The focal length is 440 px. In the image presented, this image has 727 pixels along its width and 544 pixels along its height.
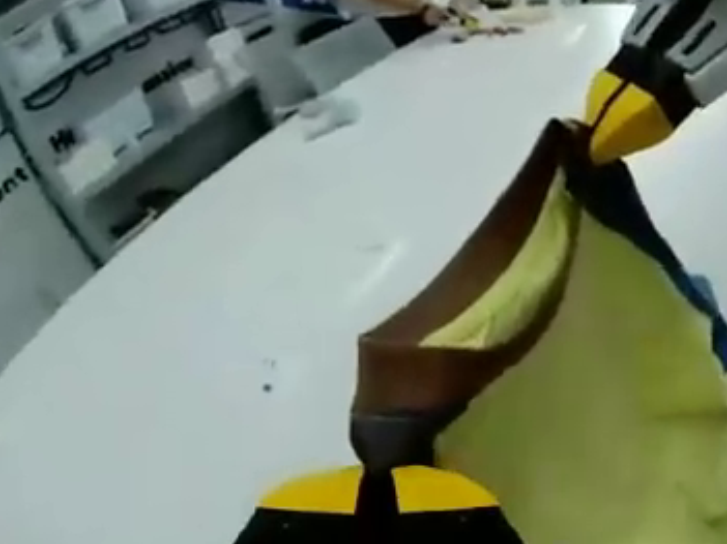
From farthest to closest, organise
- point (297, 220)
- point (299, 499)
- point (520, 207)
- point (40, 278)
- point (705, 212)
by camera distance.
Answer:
point (40, 278) > point (297, 220) > point (705, 212) > point (520, 207) > point (299, 499)

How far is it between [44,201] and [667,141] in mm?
2629

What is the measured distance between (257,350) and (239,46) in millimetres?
2197

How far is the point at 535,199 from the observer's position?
0.165 metres

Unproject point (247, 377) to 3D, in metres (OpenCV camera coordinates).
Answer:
(-0.127, 0.115, 0.461)

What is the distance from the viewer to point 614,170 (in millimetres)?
199

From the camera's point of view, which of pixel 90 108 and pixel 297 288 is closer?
pixel 297 288

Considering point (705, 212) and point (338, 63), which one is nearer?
point (705, 212)

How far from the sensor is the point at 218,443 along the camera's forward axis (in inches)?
15.80

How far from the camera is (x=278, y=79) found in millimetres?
1924

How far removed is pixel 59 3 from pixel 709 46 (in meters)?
2.839

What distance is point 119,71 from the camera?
211.4 cm

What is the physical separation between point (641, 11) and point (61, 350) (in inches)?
34.29

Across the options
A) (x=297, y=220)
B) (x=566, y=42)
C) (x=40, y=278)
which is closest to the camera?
(x=297, y=220)

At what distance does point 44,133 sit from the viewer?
1.854 m

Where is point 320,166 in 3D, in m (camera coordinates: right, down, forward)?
(-0.084, -0.201, 0.820)

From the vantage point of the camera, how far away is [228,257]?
2.183ft

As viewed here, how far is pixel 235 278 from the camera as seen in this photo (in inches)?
24.27

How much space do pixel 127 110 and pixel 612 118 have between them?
2337 millimetres

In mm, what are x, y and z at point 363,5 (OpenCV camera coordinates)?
(-8, -1004, 1442)

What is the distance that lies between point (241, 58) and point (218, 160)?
92.9 centimetres

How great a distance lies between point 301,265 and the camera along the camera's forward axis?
589 mm

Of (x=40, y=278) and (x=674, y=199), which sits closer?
(x=674, y=199)
